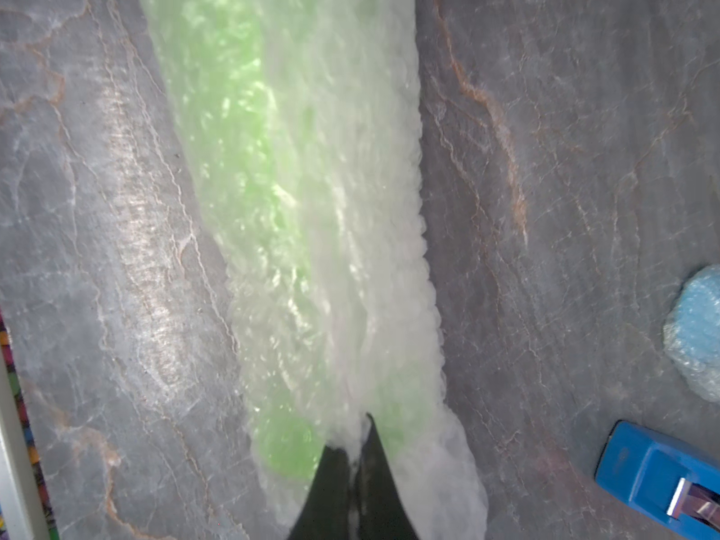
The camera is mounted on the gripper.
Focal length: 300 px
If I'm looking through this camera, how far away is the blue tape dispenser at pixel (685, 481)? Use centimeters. 21.6 centimeters
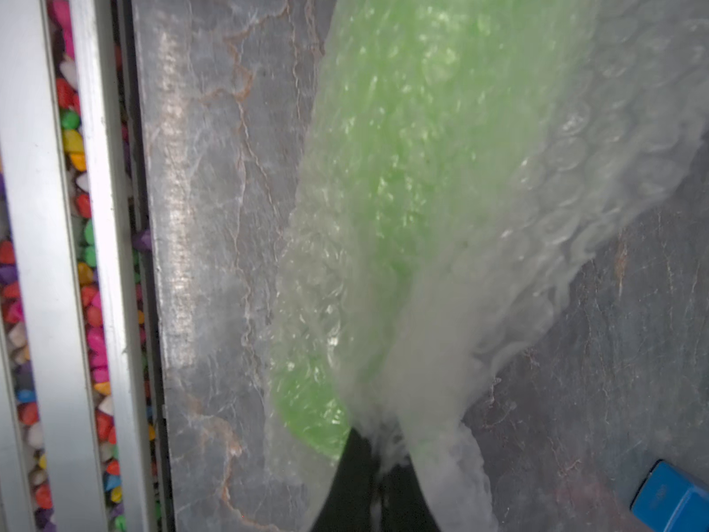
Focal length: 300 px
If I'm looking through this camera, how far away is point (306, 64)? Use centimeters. 14.5 centimeters
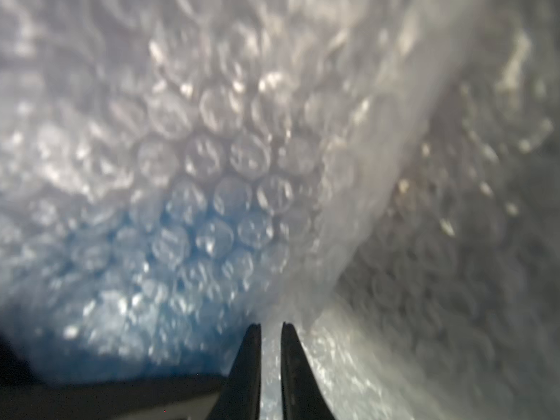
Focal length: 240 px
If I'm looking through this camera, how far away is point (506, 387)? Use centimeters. 6.7 centimeters
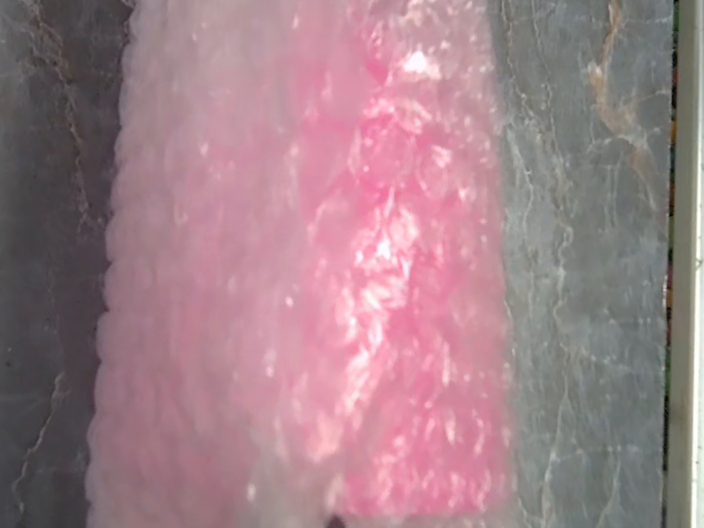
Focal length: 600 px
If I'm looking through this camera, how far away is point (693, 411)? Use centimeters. 22.6 centimeters
